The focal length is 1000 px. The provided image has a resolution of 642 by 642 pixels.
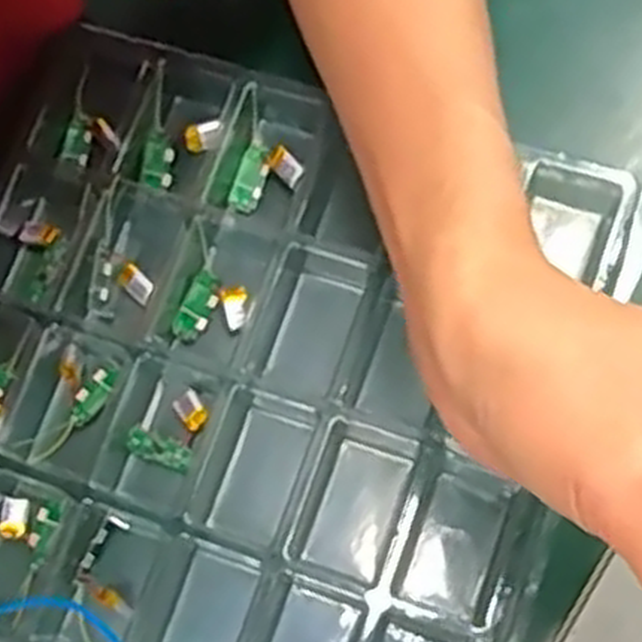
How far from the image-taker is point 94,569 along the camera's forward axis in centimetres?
36.3

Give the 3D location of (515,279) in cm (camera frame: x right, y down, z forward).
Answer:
(4.6, -0.9, 24.1)

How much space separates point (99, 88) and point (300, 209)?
10.0cm

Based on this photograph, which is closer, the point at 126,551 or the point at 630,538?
the point at 630,538

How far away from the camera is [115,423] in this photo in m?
0.38

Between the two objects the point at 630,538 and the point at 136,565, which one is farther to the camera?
the point at 136,565

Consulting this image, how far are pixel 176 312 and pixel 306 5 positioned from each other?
0.12m

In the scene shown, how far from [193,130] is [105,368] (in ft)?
0.33

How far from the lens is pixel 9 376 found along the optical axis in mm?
387

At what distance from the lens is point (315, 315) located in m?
0.39

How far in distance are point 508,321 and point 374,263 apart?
0.466 ft

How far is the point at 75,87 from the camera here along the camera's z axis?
0.42 m

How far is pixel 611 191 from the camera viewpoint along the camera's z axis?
37.4cm

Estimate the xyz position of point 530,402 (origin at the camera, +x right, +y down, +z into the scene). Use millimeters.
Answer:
(46, 18, 223)

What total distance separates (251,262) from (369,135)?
0.10 m

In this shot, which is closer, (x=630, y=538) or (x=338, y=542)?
(x=630, y=538)

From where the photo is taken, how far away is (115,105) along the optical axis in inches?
16.70

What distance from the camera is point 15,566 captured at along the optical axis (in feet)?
1.20

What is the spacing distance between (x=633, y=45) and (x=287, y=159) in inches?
5.73

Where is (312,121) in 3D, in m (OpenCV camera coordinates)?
(-0.004, -0.078, 0.412)

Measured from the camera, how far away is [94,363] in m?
0.39
